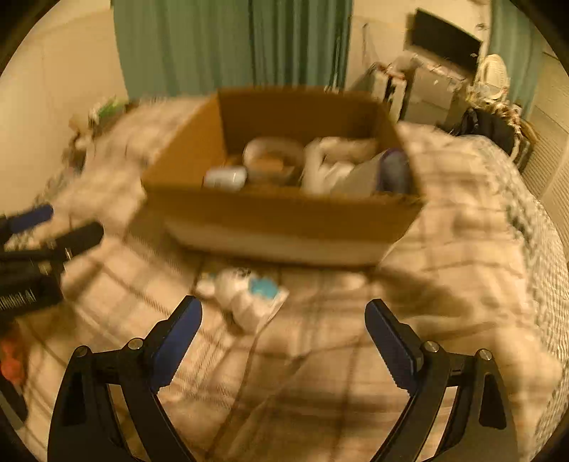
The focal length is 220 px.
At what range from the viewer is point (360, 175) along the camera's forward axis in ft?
0.568

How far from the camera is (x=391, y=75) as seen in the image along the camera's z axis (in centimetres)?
123.0

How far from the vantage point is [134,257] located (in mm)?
182

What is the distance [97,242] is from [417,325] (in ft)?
0.742

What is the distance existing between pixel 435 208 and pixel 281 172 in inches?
7.81

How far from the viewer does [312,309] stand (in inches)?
7.35

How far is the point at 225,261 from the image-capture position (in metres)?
0.229

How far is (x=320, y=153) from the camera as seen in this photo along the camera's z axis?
9.81 inches

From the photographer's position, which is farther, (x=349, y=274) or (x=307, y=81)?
(x=307, y=81)

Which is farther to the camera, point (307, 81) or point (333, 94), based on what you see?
point (307, 81)

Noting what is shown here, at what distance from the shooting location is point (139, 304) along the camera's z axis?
15.6cm

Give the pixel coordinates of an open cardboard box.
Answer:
(284, 213)

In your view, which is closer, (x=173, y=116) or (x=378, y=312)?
(x=378, y=312)

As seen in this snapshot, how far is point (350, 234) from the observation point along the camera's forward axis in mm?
158

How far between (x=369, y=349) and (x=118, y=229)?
0.835ft

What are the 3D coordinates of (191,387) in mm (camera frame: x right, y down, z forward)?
(-76, 122, 138)

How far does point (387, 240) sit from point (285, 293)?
0.103 meters

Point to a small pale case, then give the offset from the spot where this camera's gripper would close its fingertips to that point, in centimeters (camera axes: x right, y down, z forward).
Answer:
(225, 178), offset (-7.0, -10.8, 11.9)

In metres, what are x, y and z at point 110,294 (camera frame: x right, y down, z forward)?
(-0.155, 0.050, 0.145)
